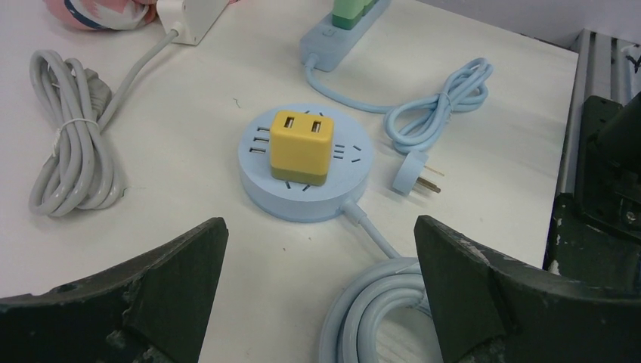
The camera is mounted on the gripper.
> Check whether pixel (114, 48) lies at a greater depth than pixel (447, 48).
No
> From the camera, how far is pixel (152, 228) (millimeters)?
240 mm
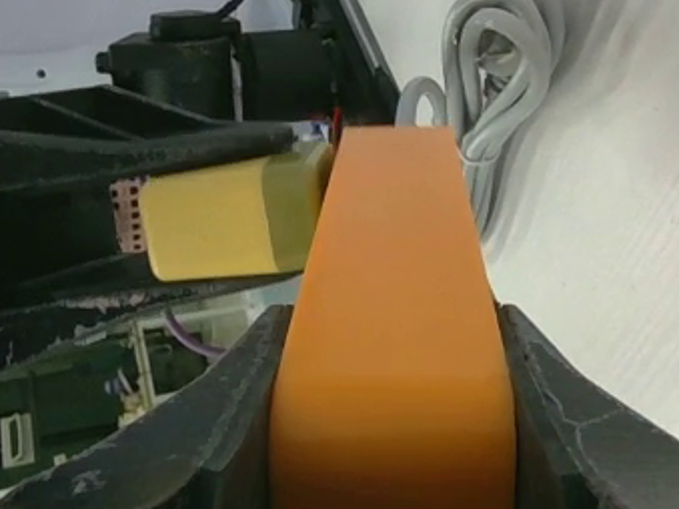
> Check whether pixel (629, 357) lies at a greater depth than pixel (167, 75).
No
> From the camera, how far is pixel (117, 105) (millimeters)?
259 mm
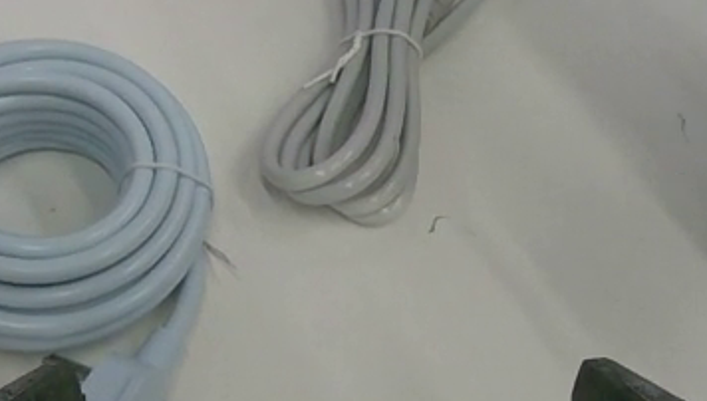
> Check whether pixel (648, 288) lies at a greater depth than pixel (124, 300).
Yes
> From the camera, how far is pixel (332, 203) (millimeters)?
310 mm
